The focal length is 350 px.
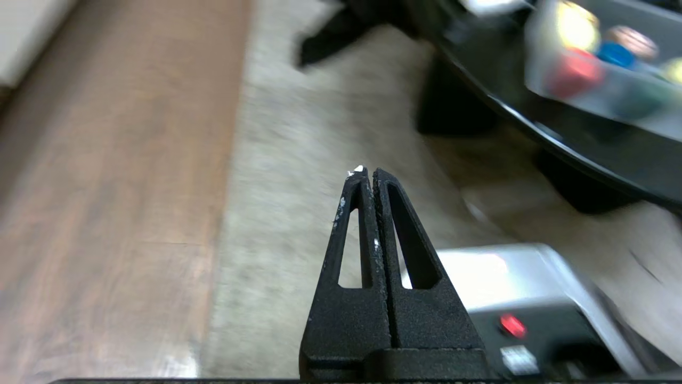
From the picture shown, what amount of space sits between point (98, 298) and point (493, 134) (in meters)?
1.04

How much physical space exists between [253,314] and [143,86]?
2.195 feet

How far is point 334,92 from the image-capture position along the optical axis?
1010 millimetres

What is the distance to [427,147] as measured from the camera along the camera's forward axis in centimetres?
96.0

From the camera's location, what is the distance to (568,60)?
1.428ft

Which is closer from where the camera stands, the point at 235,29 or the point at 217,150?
the point at 217,150

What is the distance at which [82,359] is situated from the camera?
62.7 centimetres

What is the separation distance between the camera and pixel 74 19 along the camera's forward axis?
1002 millimetres

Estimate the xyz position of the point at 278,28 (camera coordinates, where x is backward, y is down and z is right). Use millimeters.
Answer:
(-1109, -525, -188)

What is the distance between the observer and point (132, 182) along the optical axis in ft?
2.61

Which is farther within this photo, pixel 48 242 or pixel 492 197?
pixel 492 197

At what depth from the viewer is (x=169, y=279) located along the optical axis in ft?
2.32

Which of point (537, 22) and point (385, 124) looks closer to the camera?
point (537, 22)

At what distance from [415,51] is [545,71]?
29.47 inches

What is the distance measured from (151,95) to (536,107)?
0.89m

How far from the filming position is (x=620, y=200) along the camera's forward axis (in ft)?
2.73

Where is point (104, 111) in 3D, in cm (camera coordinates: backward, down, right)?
(-87.4, -20.9, -57.9)
